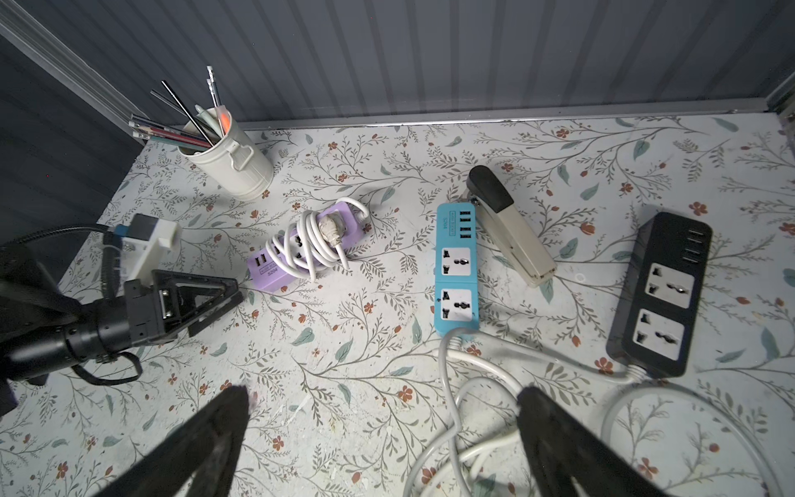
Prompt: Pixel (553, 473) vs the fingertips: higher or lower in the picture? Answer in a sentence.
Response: In the picture, pixel (553, 473) appears lower than the fingertips.

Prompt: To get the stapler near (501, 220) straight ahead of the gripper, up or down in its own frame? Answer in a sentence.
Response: In the end effector's frame, the vertical direction toward the stapler near (501, 220) is down.

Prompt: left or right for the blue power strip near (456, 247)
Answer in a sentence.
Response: To center on the blue power strip near (456, 247), the arm must translate right.

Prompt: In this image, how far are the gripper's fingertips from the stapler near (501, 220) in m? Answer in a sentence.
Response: The stapler near (501, 220) sits 0.280 meters from the gripper's fingertips.

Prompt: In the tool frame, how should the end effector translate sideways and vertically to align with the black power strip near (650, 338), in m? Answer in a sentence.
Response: Aligning the claw with the black power strip near (650, 338) in the gripper's own frame takes 0.249 meters to the right and 0.105 meters down.

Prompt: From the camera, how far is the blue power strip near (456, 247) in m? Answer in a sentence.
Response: The blue power strip near (456, 247) sits 0.344 meters from the camera.

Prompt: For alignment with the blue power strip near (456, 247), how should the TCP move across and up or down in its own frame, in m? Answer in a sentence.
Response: To center the blue power strip near (456, 247) on the tool axis, the gripper moves 0.086 meters to the right and 0.069 meters down.

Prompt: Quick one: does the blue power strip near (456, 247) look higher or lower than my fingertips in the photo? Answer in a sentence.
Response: The blue power strip near (456, 247) is higher in the photo.

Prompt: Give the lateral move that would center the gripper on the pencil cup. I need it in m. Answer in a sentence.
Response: The lateral move that lines the hand up with the pencil cup is 0.238 meters to the left.

